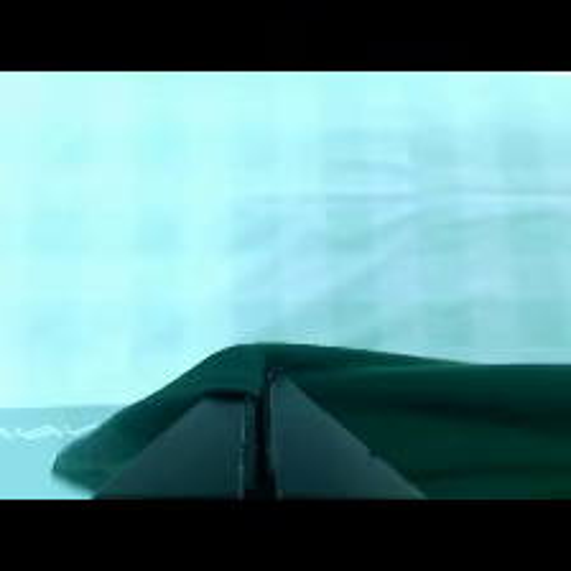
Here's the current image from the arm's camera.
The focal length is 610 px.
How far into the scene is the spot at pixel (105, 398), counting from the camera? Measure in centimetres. The spot at pixel (105, 398) sits about 45.1 centimetres away.
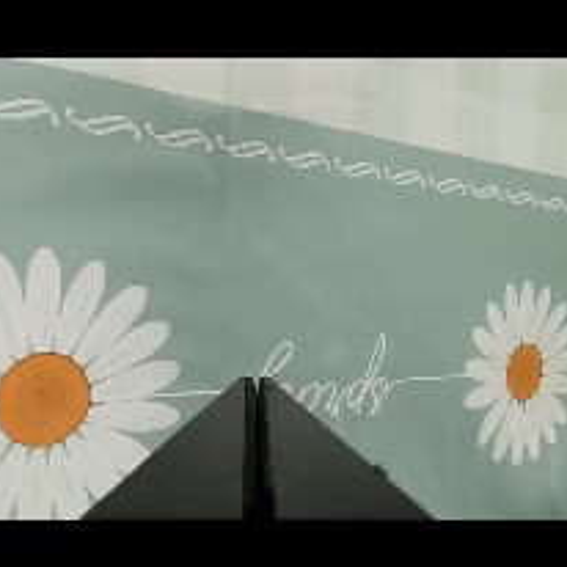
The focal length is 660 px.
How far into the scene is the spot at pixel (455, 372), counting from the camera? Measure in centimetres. The spot at pixel (455, 372) sits about 40.1 centimetres away.
